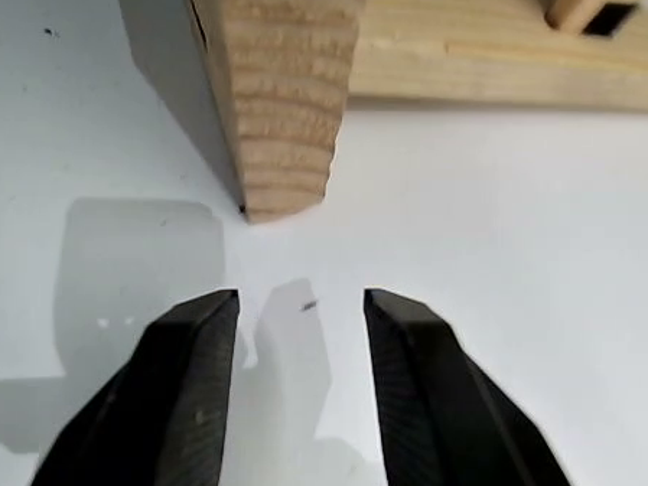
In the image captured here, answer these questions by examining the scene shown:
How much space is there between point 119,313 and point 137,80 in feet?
0.264

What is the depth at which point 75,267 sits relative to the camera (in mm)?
120

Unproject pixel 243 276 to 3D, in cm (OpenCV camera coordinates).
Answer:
(-2.4, 1.0, 13.0)

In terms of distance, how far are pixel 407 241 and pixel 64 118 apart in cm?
11.5

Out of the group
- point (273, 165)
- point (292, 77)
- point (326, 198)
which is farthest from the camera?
point (326, 198)

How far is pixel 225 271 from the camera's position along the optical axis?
0.129 m

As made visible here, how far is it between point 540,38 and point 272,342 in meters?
0.137

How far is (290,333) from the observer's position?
126mm

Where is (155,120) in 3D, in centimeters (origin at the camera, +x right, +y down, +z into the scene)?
(-5.5, -4.0, 14.5)

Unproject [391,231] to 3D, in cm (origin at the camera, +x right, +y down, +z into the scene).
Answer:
(2.2, -0.4, 14.5)

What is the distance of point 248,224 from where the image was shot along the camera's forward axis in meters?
0.137

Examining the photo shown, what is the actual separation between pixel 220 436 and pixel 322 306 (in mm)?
55

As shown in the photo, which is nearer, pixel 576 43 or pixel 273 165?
pixel 273 165

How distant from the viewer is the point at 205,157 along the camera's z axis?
14.3 centimetres

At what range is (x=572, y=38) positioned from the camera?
161 mm

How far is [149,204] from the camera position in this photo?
133 mm

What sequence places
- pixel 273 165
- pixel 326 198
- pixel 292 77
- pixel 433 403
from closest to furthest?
1. pixel 433 403
2. pixel 292 77
3. pixel 273 165
4. pixel 326 198

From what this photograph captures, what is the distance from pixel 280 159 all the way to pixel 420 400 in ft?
0.248

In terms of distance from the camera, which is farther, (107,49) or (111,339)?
(107,49)

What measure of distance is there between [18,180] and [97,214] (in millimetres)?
24

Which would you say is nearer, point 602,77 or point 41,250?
point 41,250

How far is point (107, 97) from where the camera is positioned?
14.5cm

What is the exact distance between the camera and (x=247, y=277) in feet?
0.426
